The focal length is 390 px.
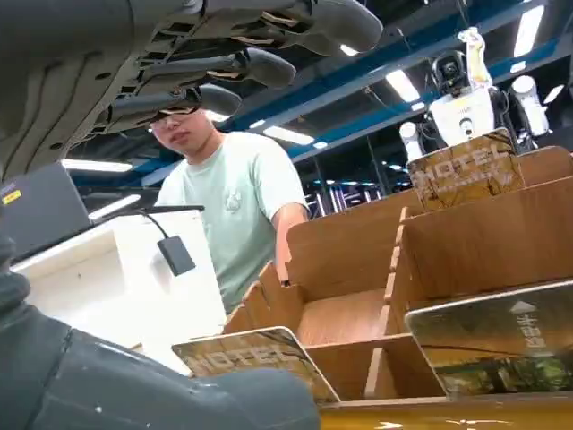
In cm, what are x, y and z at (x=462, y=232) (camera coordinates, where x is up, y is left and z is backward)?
(-1.0, -10.4, -22.9)

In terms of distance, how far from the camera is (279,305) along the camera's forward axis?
0.28m

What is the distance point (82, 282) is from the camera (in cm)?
104.5

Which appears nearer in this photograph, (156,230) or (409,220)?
(409,220)

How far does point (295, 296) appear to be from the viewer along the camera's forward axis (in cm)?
30.2

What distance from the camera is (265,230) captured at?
3.393 feet

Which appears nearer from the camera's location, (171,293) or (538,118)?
(171,293)

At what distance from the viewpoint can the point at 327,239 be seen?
306 millimetres

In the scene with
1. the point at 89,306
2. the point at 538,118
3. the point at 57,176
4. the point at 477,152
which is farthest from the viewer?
the point at 538,118

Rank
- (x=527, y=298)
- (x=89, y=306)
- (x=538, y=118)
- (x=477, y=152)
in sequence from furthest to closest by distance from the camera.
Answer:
(x=538, y=118)
(x=89, y=306)
(x=477, y=152)
(x=527, y=298)

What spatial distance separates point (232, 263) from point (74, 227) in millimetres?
436

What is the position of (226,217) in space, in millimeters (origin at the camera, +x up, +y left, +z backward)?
(-6, 165, -1054)

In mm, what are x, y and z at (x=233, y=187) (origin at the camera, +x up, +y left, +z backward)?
(73, 144, -1047)

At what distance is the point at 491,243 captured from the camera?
222 mm

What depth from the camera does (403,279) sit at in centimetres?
21.0

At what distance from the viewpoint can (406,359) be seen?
0.14m

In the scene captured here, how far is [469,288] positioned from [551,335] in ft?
0.47

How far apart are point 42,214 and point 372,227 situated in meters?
0.69

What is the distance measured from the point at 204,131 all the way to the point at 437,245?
0.92 meters

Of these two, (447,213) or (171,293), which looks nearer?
(447,213)

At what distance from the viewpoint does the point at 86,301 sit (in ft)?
3.41

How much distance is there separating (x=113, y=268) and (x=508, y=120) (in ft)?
5.94

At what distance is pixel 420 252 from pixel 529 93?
1956 millimetres
